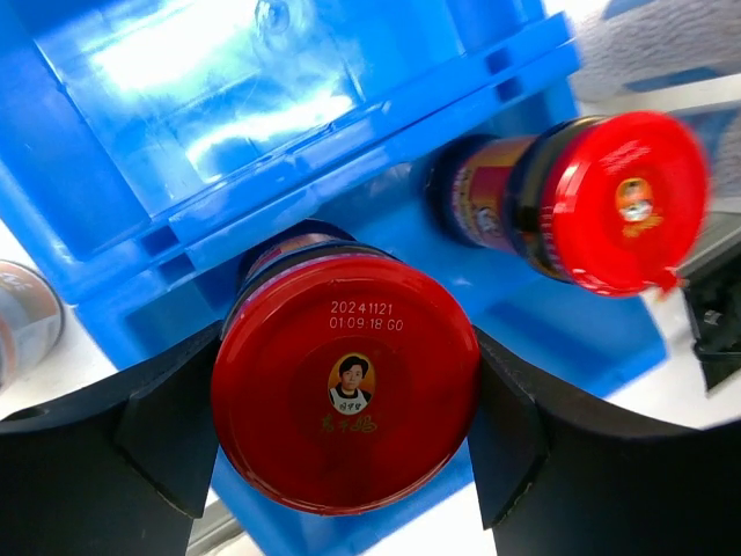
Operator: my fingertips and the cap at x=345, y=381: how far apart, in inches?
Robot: 1.6 inches from the fingertips.
